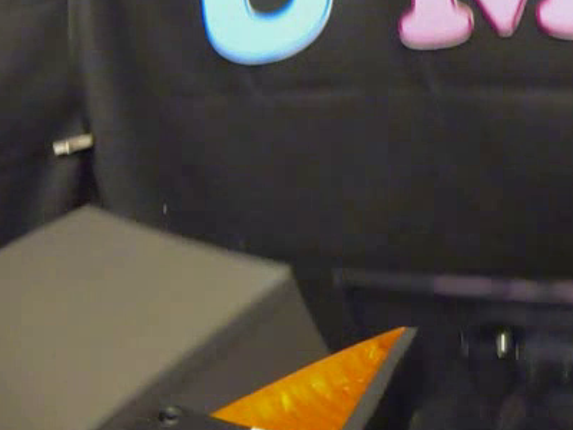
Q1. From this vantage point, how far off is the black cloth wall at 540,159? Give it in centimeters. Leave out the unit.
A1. 58.7

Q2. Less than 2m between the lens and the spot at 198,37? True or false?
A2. true

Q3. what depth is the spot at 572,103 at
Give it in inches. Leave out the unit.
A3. 20.5

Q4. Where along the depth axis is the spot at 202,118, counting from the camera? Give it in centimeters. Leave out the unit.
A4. 100.1

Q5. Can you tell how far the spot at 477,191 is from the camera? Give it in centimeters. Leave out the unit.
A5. 67.4

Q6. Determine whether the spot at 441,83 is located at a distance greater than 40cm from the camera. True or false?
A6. true

